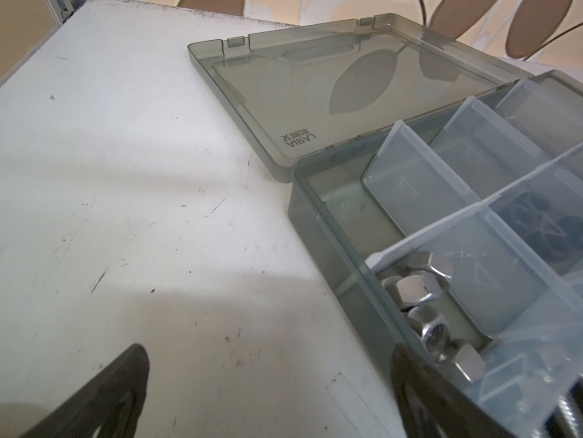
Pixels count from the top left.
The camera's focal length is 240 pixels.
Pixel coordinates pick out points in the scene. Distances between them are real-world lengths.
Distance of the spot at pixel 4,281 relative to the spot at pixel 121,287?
6.3 centimetres
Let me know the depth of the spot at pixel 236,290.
I'd say 14.5 centimetres.
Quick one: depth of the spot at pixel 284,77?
25.5 centimetres, roughly.
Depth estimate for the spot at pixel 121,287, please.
13.4 centimetres or so.
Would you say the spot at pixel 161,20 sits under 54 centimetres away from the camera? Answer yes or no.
yes
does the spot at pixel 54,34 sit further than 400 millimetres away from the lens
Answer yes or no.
no
